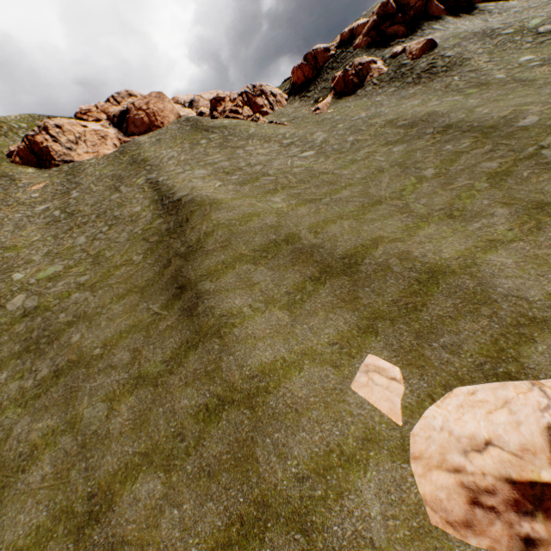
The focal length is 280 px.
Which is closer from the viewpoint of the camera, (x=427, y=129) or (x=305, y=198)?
(x=305, y=198)

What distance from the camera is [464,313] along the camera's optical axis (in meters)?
9.25

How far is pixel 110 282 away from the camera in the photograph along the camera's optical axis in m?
17.0

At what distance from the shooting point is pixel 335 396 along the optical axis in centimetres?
844

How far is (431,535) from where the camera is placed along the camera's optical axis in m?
5.86

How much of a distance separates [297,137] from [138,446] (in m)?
29.4

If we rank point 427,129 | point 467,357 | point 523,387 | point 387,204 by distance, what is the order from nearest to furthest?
point 523,387 → point 467,357 → point 387,204 → point 427,129

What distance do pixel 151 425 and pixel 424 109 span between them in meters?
29.4

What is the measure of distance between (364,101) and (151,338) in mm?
34376

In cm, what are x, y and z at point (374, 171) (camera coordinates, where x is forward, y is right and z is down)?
(1917, 686, -722)

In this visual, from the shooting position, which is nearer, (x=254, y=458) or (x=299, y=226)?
(x=254, y=458)

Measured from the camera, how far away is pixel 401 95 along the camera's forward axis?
28734 mm

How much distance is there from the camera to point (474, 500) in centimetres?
596

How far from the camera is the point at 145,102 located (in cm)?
4188

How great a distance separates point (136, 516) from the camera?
25.0 feet

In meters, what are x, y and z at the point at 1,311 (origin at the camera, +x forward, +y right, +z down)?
(17.80, -17.71, 2.31)

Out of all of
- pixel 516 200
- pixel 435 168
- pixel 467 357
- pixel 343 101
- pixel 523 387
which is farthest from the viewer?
pixel 343 101

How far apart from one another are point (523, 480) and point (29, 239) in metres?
33.4

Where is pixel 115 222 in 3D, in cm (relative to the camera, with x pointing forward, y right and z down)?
(2281, -1322, -438)

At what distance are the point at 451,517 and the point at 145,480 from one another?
317 inches

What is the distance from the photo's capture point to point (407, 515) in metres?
6.14

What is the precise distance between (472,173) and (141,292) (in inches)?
766

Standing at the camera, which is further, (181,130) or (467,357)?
(181,130)
